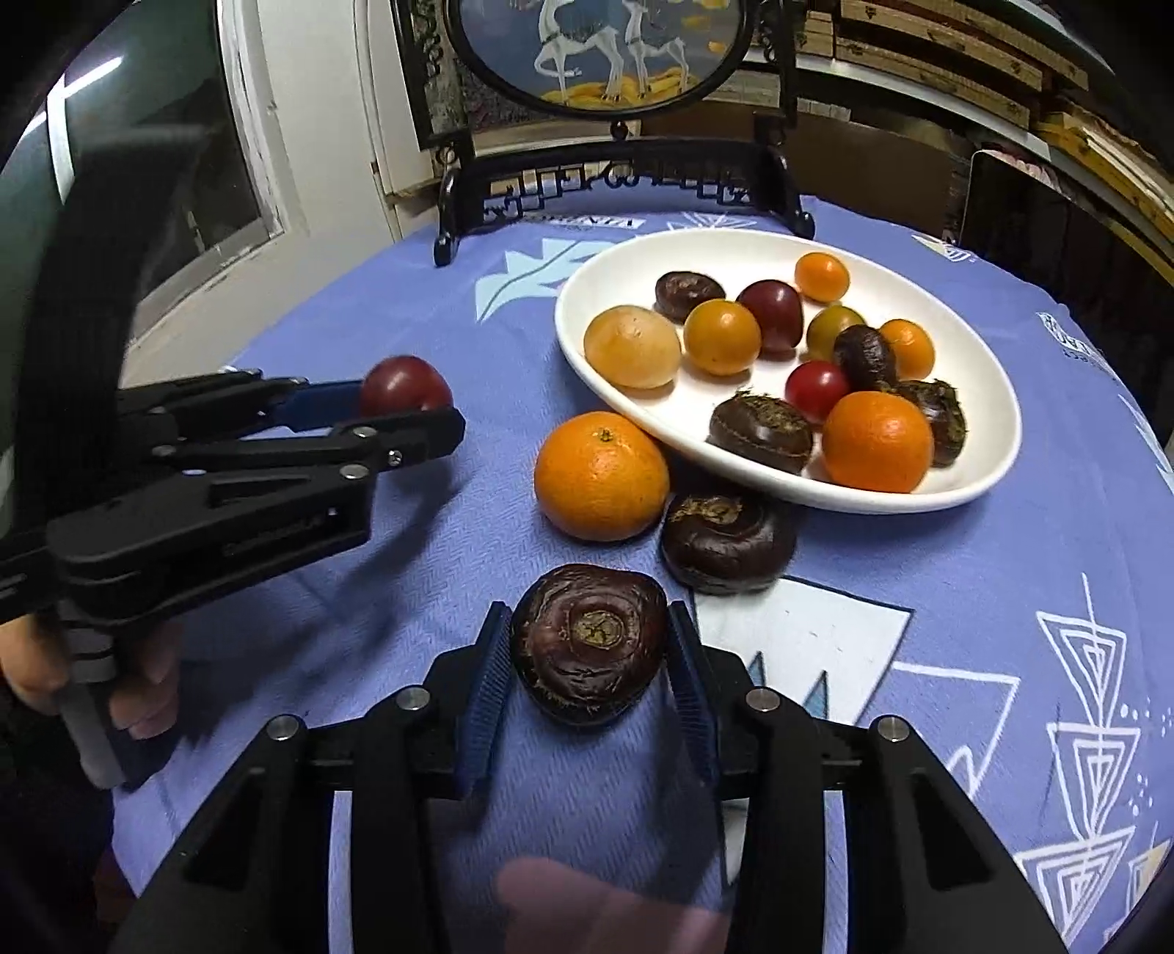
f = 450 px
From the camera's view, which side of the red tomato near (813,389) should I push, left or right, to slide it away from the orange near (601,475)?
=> left
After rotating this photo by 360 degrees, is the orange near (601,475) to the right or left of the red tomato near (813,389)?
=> left
